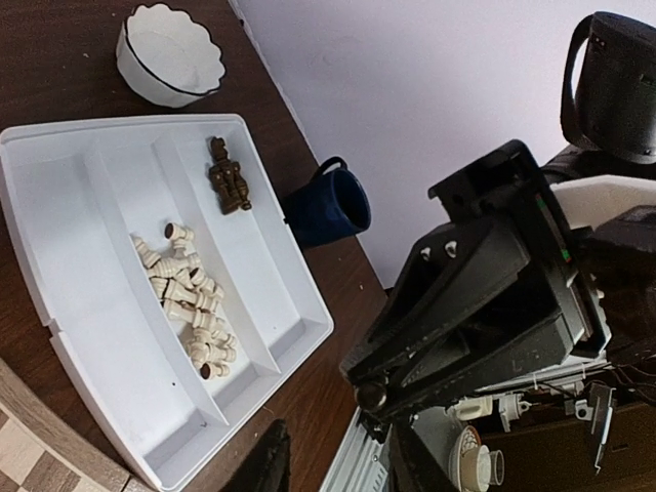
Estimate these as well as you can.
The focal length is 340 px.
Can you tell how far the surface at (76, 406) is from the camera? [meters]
Approximately 0.179 meters.
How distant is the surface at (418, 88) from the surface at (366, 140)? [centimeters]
Approximately 13.0 centimeters.
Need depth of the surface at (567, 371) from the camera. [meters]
Approximately 0.611 meters.
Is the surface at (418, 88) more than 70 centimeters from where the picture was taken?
No.
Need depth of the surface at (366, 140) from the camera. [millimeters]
Approximately 579 millimeters.
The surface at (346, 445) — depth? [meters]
Approximately 0.413 meters.
